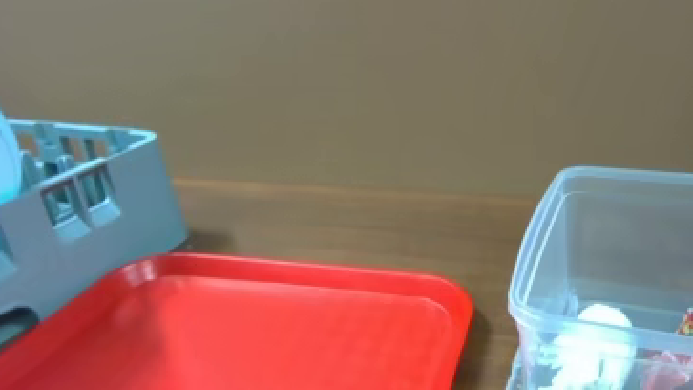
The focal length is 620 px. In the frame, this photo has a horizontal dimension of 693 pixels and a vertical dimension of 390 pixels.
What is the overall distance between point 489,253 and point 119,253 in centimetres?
30.5

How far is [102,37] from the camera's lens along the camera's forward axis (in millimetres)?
724

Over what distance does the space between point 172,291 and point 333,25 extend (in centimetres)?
29.1

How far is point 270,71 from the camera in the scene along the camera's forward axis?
664mm

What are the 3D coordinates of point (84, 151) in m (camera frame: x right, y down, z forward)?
(-0.242, -0.040, 0.622)

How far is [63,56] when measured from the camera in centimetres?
75.3

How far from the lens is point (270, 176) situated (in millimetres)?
717

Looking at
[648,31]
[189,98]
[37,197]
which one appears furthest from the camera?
[189,98]

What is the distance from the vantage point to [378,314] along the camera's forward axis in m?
0.447

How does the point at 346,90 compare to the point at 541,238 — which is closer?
the point at 541,238

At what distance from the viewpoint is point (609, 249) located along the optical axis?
0.403 m

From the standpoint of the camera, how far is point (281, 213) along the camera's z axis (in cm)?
63.4

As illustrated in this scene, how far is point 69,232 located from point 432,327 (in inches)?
11.21

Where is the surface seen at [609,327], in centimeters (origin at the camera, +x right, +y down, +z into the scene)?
(10.8, 5.5, 24.1)

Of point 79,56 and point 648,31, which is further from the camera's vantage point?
point 79,56

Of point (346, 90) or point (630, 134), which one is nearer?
point (630, 134)

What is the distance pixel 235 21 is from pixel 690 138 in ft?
1.504

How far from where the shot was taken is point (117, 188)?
53.2 centimetres

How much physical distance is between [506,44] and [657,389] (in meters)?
0.388

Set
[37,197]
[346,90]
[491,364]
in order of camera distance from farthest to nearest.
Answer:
[346,90] > [37,197] > [491,364]

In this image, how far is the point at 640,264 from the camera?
0.400m

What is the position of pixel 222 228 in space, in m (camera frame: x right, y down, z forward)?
(-0.116, 0.033, 0.617)

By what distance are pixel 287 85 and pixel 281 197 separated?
0.117 m
